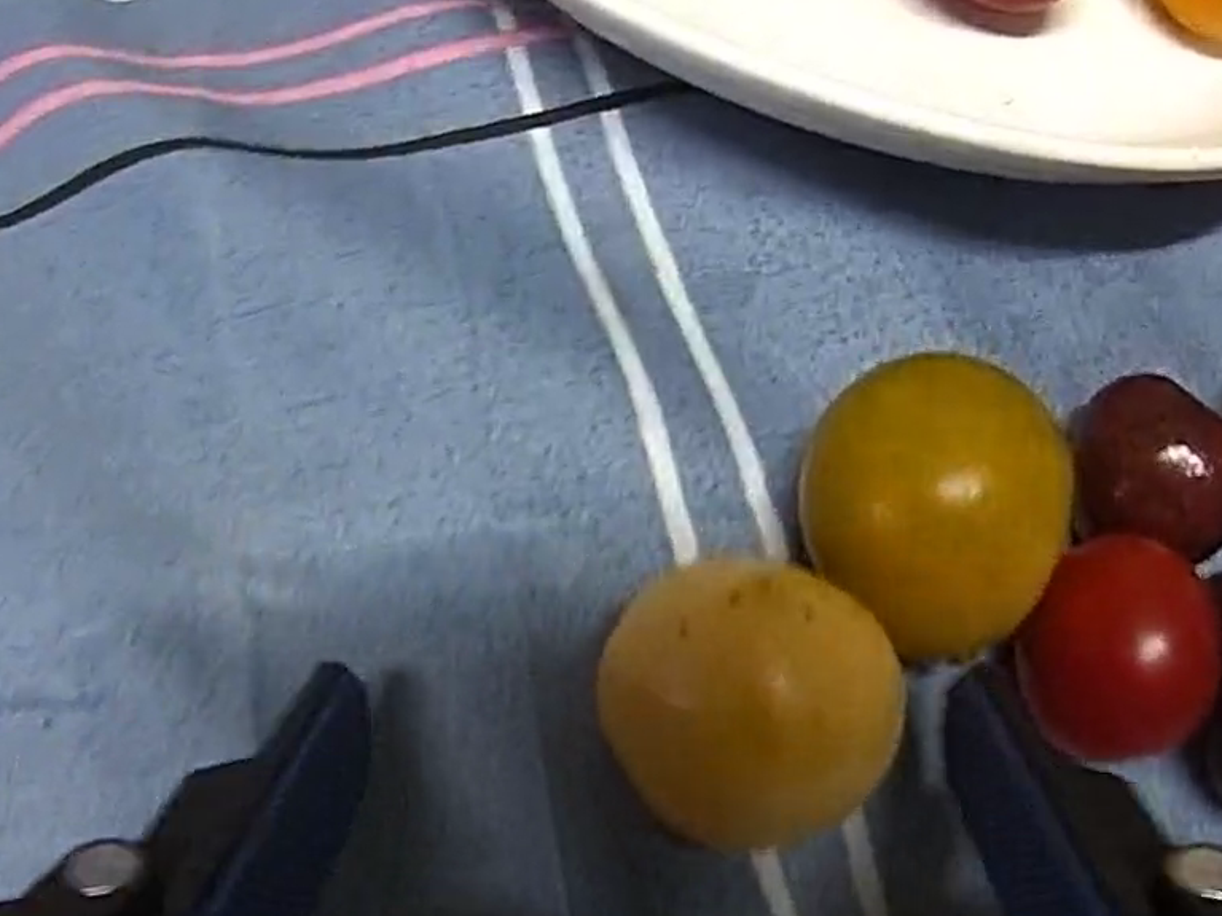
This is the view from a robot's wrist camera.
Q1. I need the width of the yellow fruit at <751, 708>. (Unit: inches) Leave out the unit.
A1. 1.4

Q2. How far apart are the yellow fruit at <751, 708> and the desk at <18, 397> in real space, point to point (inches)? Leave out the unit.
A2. 5.1

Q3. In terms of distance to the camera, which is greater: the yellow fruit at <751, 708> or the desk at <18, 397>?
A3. desk

